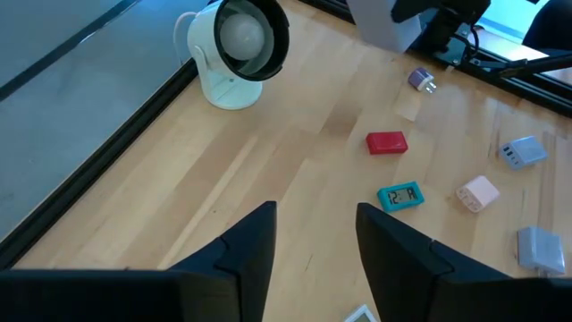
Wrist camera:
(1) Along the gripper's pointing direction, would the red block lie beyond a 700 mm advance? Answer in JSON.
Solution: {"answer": false}
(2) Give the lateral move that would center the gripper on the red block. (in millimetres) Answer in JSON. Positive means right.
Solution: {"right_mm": 151}
